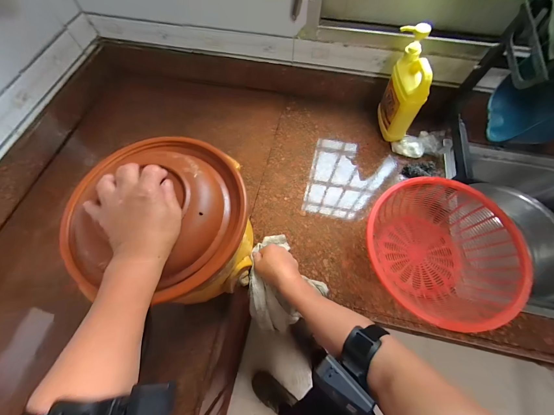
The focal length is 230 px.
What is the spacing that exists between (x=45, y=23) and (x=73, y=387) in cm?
83.0

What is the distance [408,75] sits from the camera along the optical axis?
0.507 metres

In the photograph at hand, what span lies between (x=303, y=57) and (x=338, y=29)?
4.00 inches

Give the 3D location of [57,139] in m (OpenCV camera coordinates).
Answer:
(-0.608, -0.188, 0.651)

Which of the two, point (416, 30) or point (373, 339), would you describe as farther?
point (416, 30)

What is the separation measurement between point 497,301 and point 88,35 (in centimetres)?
117.1

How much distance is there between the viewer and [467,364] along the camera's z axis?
4.423 feet

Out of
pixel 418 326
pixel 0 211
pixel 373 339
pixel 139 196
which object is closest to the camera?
pixel 139 196

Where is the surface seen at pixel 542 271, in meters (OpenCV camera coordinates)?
(0.716, 0.172, 0.634)

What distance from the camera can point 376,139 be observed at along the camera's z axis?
0.650 metres

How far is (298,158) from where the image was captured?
63.2 centimetres

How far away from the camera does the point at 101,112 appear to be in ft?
2.437

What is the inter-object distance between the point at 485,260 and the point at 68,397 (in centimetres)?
64.7

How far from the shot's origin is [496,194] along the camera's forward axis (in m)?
0.779

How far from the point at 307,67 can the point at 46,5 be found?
65.4 cm

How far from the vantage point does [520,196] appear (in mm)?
701

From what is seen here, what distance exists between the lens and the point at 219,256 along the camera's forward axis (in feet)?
1.062

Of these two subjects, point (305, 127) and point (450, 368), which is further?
point (450, 368)

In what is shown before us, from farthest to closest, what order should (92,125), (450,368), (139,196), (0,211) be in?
(450,368), (92,125), (0,211), (139,196)

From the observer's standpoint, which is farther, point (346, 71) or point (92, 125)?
point (92, 125)

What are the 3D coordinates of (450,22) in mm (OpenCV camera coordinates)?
(404, -432, 548)

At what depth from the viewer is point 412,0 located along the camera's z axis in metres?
0.573

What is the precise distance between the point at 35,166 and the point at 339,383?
833mm
